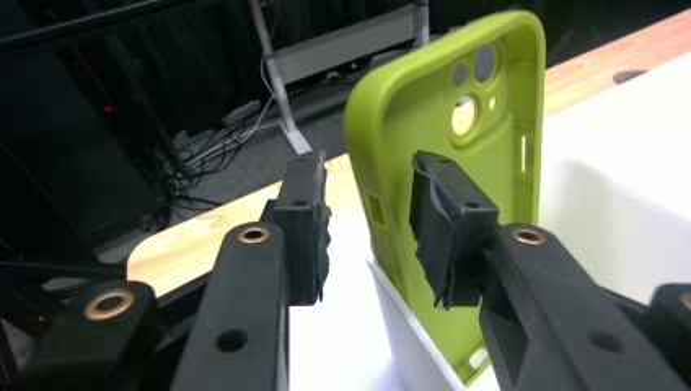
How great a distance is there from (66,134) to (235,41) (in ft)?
3.119

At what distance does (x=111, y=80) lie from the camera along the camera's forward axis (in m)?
1.111

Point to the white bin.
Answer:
(424,342)

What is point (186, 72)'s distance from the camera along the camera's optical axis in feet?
5.545

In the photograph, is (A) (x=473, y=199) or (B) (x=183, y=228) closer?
(A) (x=473, y=199)

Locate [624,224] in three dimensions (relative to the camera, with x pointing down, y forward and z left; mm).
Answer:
(10, 130, -104)

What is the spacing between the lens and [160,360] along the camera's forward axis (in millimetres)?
62

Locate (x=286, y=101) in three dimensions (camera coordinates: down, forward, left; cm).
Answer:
(-41.9, 157.3, 26.1)

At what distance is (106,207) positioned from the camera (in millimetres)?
1196

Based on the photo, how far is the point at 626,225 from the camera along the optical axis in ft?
0.427

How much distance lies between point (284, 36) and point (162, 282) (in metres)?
1.643

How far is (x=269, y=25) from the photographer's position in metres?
1.619

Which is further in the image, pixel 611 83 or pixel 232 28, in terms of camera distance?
pixel 232 28

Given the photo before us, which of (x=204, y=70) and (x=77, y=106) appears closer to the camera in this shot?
(x=77, y=106)

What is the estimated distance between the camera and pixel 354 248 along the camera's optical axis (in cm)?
25.6

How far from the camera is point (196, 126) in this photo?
6.039 ft

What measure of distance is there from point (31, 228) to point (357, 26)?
56.00 inches

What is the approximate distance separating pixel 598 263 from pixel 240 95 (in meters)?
1.980

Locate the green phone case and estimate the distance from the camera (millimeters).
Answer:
[497,171], 131 millimeters
